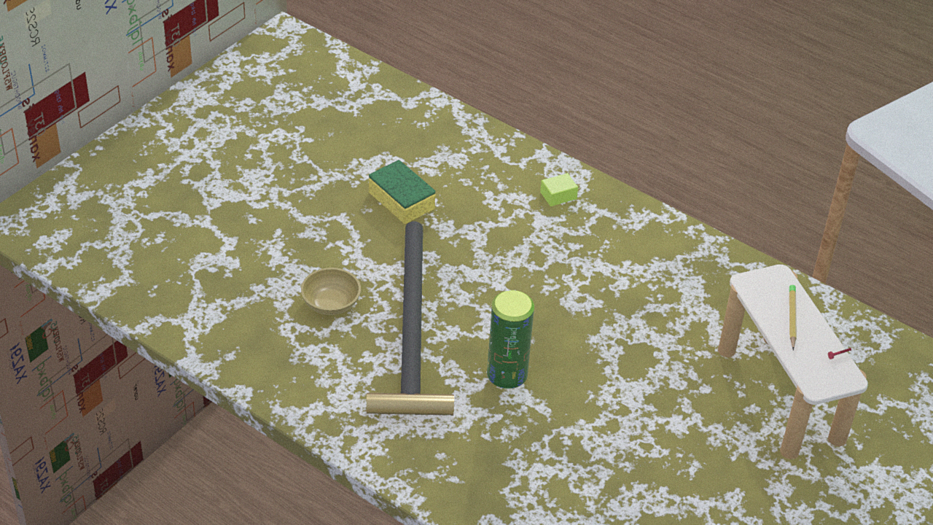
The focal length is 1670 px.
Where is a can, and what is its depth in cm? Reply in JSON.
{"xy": [509, 339], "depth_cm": 207.4}
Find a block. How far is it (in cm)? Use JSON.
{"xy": [559, 189], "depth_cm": 238.8}
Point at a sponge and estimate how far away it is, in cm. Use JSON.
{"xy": [401, 191], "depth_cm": 235.6}
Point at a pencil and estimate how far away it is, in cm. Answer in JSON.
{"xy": [792, 315], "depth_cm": 207.9}
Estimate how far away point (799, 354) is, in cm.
204.3
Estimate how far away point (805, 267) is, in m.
3.419
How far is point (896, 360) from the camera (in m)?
2.208
